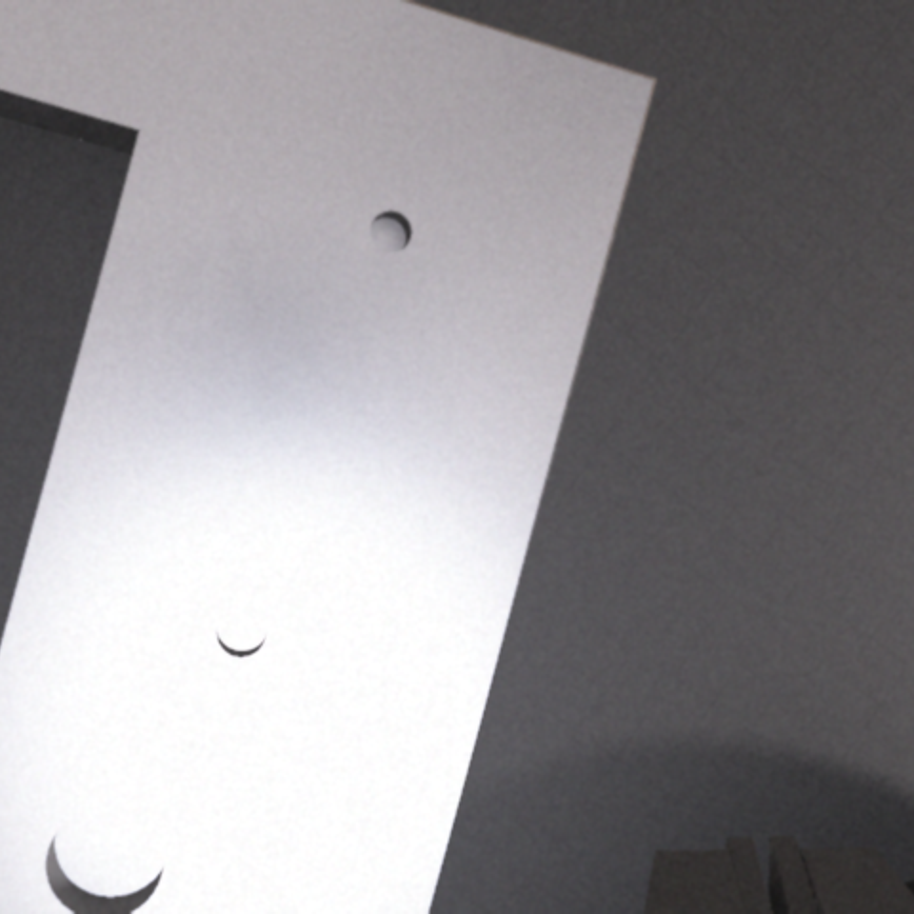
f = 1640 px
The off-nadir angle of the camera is 7°.
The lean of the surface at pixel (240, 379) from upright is 90°.
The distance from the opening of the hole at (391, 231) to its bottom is 1 cm.
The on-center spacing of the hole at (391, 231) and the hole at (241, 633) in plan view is 6 cm.
